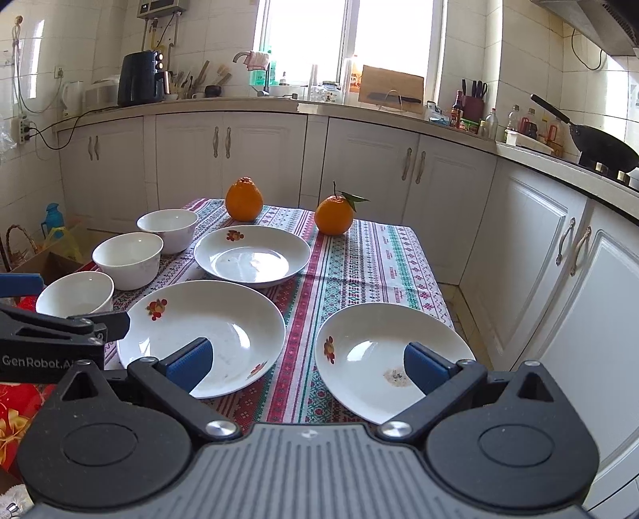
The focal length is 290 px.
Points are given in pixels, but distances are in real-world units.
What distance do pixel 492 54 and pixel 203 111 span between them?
154.2cm

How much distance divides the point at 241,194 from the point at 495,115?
1324 mm

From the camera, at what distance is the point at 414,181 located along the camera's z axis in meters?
1.17

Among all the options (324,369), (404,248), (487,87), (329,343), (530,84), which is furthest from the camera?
(487,87)

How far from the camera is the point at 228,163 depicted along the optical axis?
124.5 centimetres

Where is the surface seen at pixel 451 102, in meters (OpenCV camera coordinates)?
(0.806, -0.974, 1.342)

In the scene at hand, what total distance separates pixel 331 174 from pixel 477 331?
910mm

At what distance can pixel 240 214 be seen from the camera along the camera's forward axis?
0.61 metres

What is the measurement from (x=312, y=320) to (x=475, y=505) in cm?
34.4

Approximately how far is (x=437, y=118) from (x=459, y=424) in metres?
1.68

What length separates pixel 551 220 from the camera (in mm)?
667

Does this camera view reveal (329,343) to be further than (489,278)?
No

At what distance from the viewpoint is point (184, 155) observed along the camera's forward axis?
1241 mm

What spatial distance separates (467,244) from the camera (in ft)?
4.13

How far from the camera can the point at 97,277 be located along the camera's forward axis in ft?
1.02

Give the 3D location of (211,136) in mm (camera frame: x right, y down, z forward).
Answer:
(-436, -619, 1185)

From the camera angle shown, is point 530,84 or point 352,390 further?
point 530,84

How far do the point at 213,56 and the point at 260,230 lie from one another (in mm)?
1569

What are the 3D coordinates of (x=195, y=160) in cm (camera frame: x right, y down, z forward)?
(-52.8, -53.2, 124.8)

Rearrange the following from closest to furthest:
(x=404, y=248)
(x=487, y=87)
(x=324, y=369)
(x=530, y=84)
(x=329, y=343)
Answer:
(x=324, y=369)
(x=329, y=343)
(x=404, y=248)
(x=530, y=84)
(x=487, y=87)

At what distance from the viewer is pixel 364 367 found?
12.09 inches

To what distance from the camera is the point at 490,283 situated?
105.4 centimetres
